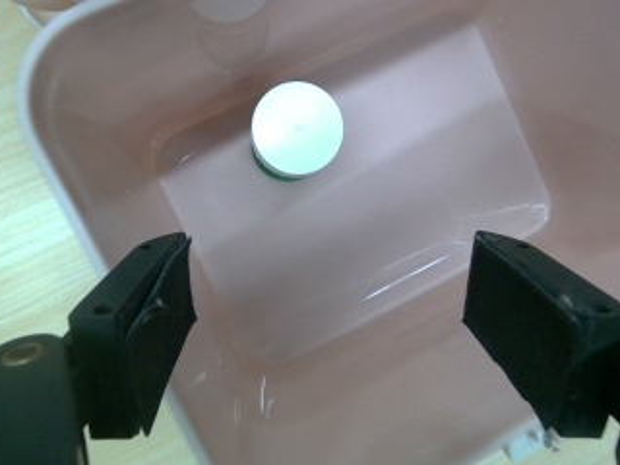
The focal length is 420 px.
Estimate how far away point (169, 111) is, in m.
0.22
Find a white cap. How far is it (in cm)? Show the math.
Position in the image: (295, 128)
Opposite edges: (297, 82), (297, 179)
Size in pixels = 179 - 82 = 97 px
True size ≈ 4.1 cm
Distance from the camera = focal length * true size / size in pixels = 420 * 4.1 / 97 = 17.8 cm
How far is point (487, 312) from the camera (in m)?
0.09
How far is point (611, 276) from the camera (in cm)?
18.7
